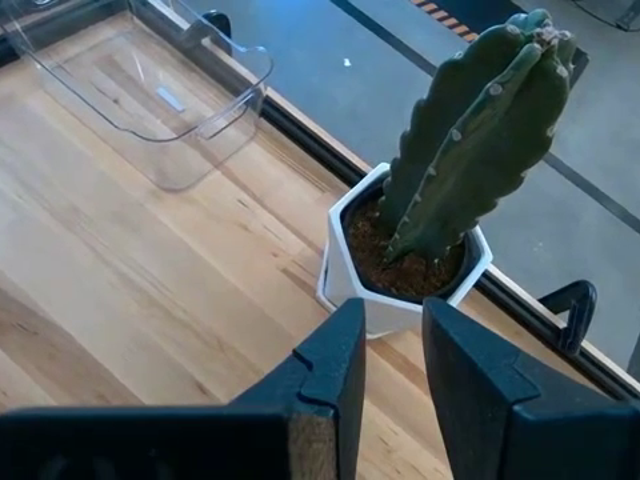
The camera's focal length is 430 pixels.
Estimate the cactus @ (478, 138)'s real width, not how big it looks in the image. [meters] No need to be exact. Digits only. 0.07
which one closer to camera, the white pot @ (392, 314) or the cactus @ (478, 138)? cactus
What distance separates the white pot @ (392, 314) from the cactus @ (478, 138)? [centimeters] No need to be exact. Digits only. 18
